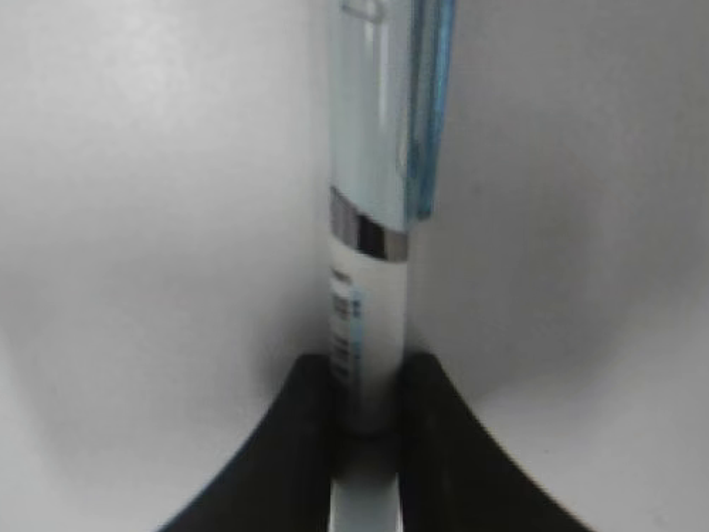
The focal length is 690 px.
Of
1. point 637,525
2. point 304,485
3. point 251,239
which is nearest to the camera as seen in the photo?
point 304,485

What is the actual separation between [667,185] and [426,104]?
39 millimetres

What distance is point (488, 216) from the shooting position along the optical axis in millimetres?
104

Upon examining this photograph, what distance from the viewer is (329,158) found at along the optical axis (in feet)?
0.32

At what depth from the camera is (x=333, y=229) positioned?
99 millimetres

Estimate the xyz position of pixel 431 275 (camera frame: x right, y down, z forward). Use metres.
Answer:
(0.012, 0.002, 0.108)

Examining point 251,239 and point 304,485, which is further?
point 251,239

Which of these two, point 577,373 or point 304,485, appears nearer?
point 304,485

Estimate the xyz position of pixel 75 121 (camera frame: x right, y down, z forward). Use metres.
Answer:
(-0.037, -0.019, 0.094)

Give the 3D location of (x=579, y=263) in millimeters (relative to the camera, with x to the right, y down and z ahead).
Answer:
(35, 0, 108)

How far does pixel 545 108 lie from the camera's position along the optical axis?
96 millimetres

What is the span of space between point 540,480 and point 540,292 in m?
0.04

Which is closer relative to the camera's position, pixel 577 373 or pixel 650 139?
pixel 650 139

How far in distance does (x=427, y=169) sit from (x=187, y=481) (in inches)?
2.85

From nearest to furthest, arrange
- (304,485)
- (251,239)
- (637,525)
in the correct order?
(304,485)
(251,239)
(637,525)

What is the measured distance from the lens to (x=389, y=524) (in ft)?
0.41

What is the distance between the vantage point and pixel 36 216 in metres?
0.10

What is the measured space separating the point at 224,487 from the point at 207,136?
4.6cm

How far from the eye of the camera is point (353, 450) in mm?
115

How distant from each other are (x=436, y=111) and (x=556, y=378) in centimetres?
5.4

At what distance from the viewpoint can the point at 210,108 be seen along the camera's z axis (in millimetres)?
94

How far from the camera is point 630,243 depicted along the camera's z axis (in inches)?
4.20

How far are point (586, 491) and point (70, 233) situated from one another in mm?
103
